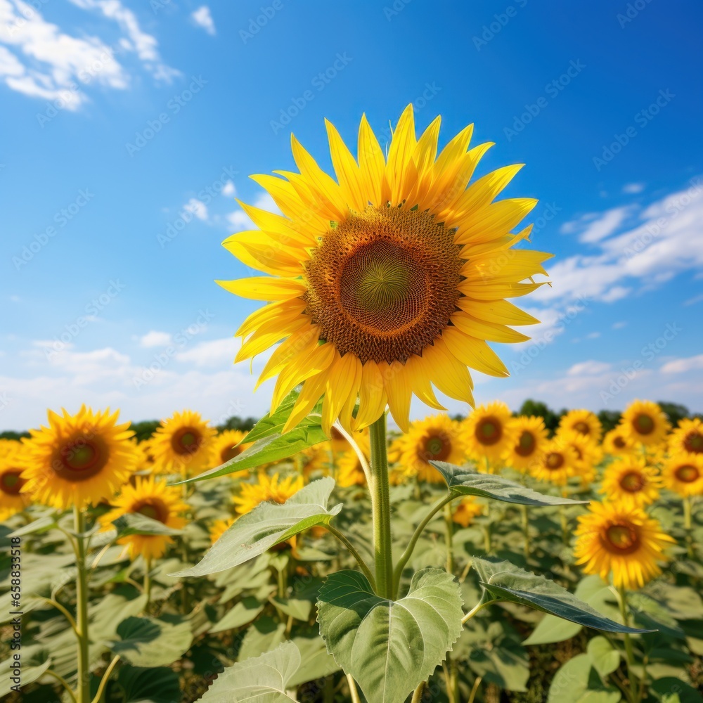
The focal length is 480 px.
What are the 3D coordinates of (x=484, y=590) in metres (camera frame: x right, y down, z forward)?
(0.50, 0.89, 1.80)

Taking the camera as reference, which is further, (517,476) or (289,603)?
(517,476)

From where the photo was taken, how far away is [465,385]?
1903 mm

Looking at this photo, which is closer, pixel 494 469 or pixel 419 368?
pixel 419 368

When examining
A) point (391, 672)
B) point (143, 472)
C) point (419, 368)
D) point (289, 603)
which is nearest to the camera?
point (391, 672)

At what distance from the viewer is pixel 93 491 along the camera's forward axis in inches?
182

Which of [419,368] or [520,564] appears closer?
[419,368]

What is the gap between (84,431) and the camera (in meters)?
4.68

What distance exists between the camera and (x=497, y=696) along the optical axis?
15.8 feet

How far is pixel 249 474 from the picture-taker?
7711 mm

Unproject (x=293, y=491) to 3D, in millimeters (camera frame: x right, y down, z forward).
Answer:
(-549, 1320, 4582)

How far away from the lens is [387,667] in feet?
4.18

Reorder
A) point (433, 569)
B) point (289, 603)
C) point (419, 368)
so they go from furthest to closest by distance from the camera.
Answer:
point (289, 603), point (419, 368), point (433, 569)

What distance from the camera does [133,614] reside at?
4.11 metres

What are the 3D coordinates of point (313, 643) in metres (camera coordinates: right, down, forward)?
(-0.27, 2.08, 3.45)

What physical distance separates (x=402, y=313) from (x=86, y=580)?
3.20 meters

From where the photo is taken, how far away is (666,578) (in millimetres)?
5586

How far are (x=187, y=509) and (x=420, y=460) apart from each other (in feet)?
9.60

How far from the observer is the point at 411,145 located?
185 centimetres

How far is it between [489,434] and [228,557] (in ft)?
18.8

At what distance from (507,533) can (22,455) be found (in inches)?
228

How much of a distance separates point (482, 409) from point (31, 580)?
17.6ft

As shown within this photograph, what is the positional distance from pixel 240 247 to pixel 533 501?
56.1 inches
